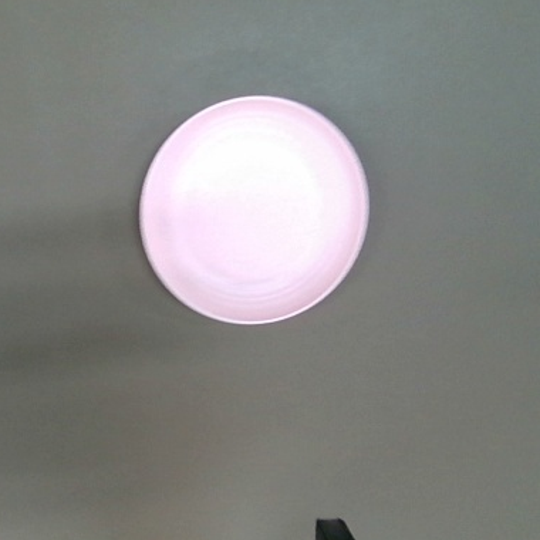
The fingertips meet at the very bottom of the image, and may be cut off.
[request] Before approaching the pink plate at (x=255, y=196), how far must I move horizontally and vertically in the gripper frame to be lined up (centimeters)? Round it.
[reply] It's 7 cm to the right and 14 cm up.
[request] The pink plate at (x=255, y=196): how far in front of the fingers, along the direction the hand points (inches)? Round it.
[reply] About 13 in, forward only.
